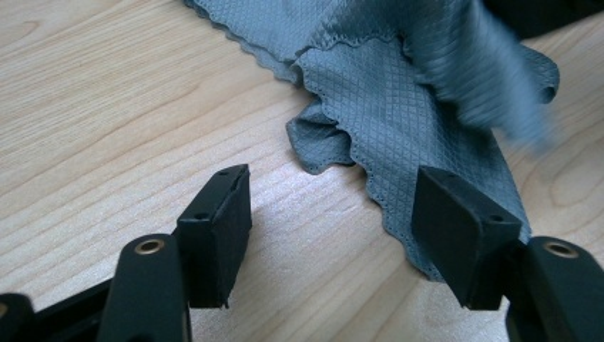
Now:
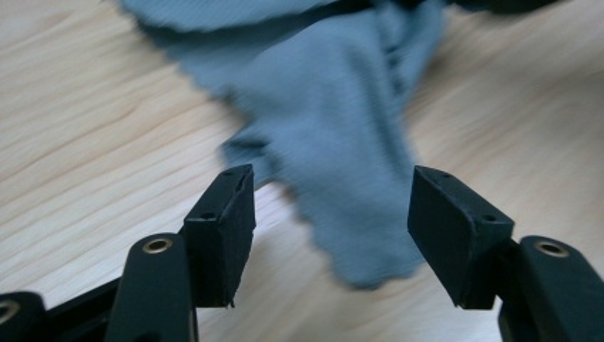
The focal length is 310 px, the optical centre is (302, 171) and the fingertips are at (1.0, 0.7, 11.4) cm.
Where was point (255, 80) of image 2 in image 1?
[323, 57]
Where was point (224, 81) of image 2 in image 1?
[289, 57]
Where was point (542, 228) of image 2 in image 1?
out of view
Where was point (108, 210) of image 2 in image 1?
[177, 187]
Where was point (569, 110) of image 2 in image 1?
out of view
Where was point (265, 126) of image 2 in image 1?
[334, 103]
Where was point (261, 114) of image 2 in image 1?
[329, 92]
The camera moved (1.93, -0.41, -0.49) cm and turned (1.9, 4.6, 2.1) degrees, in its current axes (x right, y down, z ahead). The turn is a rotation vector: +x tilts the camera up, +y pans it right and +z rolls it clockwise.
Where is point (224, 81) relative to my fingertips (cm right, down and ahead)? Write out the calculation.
Match in image 1: (289, 57)
Lens distortion: small
With the camera's turn undone = (289, 57) rotated by (-1.9, -4.6, -2.1) degrees = (260, 69)
Disparity in x = 260 - 224 = 36 px
Pixels from centre = 260 - 302 = -42 px
Depth = (focal length * move right - pixels from centre * move ahead) / disparity = (310 * 1.93 - (-42) * (-0.49)) / 36 = (598.3 - 20.58) / 36 = 577.72 / 36 = 16.0 cm
Right of the camera = (x - centre x) * depth / focal length = (224 - 302) * 16.0 / 310 = -4.0 cm
Down from the camera = (y - centre y) * depth / focal length = (81 - 171) * 16.0 / 310 = -4.6 cm
Offset = (right, down, depth) - fingertips = (-4.0, -4.6, 16.0) - (1.0, 0.7, 11.4) = (-5.0, -5.3, 4.6) cm
Would the fingertips close on that exact spot? no
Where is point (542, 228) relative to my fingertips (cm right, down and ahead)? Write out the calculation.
Match in image 1: out of view, so can't triangulate
Estimated depth: about 12.4 cm
Right of the camera = (x - centre x) * depth / focal length = (542 - 302) * 12.4 / 310 = 9.6 cm
Down from the camera = (y - centre y) * depth / focal length = (228 - 171) * 12.4 / 310 = 2.3 cm
Offset = (right, down, depth) - fingertips = (9.6, 2.3, 12.4) - (1.0, 0.7, 11.4) = (8.6, 1.6, 1.0) cm
Would the fingertips close on that exact spot? no
